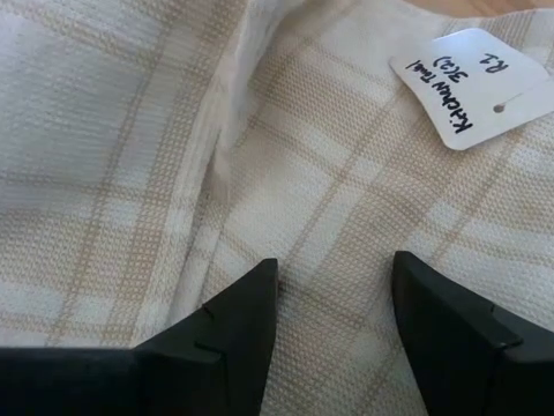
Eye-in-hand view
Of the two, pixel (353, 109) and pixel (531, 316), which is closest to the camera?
pixel (531, 316)
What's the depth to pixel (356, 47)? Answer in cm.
13.5cm
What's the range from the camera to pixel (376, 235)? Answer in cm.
10.8cm
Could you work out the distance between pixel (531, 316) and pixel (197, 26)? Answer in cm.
11.7cm
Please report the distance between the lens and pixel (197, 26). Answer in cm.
10.6cm
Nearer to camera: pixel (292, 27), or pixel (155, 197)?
pixel (155, 197)
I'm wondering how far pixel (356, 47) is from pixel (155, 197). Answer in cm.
8.8cm
